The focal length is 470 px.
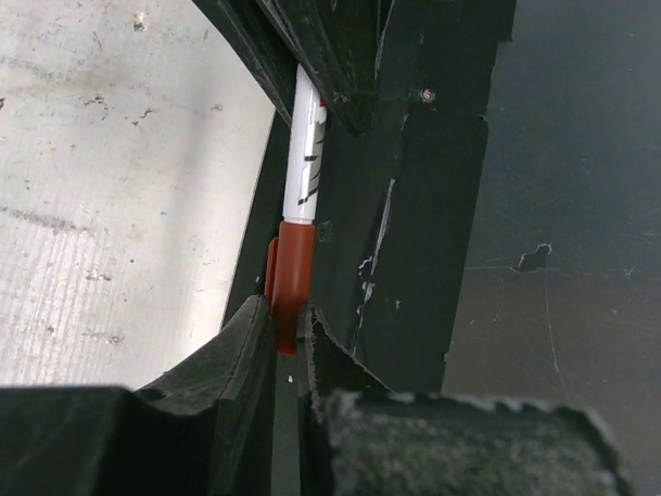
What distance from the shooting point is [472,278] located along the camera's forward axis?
35.3cm

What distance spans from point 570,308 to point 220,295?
274 millimetres

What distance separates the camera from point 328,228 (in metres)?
0.320

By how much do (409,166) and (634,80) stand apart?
0.794 ft

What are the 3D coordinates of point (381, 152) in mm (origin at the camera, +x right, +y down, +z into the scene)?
(36, -68, 337)

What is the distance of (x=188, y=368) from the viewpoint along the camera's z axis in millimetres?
87

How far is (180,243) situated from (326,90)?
0.602 ft

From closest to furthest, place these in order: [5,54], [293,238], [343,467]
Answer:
[343,467]
[293,238]
[5,54]

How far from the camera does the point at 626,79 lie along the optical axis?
16.69 inches

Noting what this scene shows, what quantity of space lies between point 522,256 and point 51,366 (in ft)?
1.088

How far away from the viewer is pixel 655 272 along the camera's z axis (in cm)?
41.4

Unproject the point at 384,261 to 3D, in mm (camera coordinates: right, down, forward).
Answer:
(37, 9, 330)

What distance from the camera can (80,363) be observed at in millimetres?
260

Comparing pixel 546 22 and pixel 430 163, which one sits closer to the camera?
pixel 430 163

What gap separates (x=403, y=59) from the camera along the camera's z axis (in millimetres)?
350

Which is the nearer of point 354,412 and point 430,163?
point 354,412

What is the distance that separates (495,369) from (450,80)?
0.218m

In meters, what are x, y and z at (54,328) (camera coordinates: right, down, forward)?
(-0.157, 0.046, 0.257)

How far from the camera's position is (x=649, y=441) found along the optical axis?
0.396m

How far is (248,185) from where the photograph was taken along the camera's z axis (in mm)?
304

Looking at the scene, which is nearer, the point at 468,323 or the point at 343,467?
the point at 343,467

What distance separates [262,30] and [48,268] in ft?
0.668

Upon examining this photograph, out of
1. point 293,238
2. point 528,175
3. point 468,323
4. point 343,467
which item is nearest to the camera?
point 343,467
